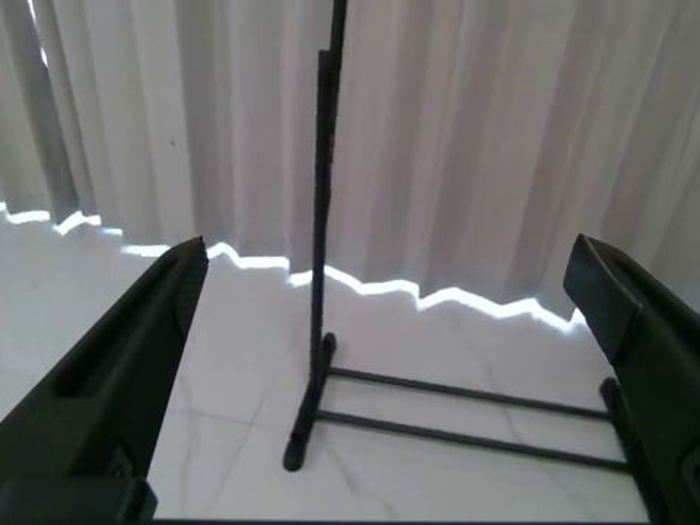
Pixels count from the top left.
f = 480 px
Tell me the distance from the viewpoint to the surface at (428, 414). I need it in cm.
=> 106.8cm
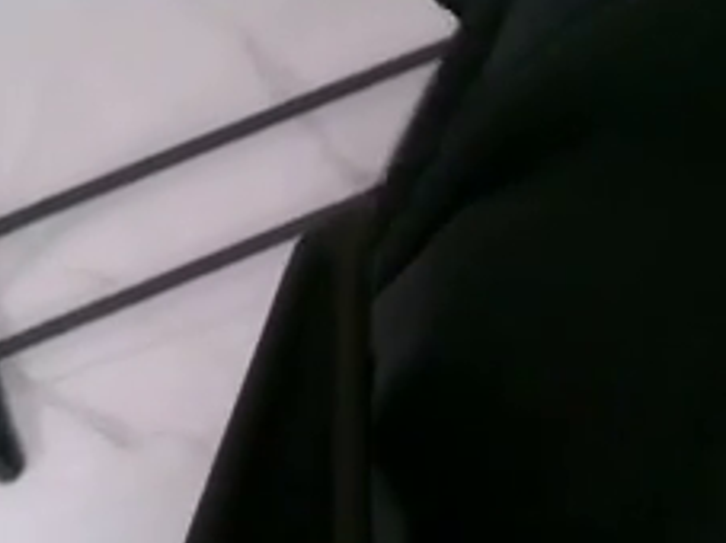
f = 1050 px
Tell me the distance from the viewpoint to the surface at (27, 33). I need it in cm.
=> 125.4cm
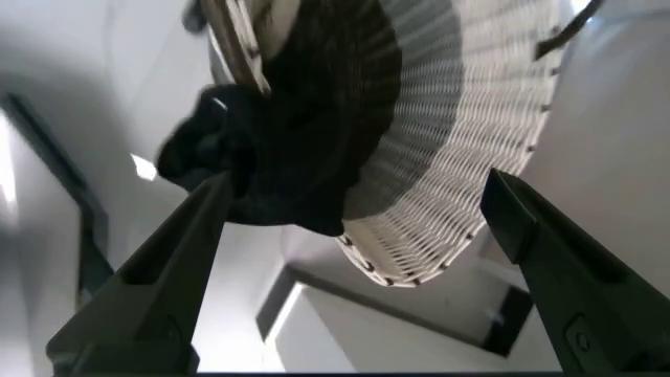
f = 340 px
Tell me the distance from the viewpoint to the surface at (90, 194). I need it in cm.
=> 59.7cm
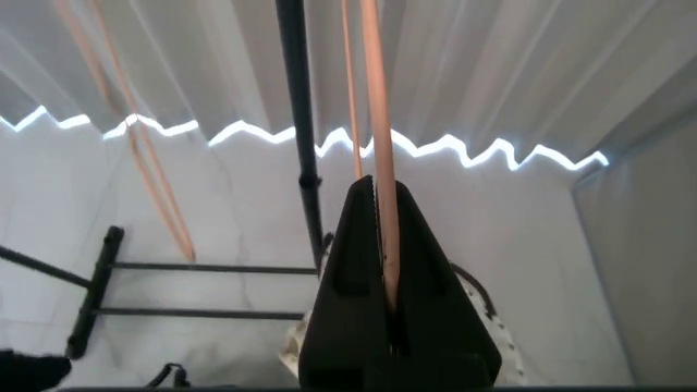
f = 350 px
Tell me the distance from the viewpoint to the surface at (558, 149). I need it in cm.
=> 133.0cm
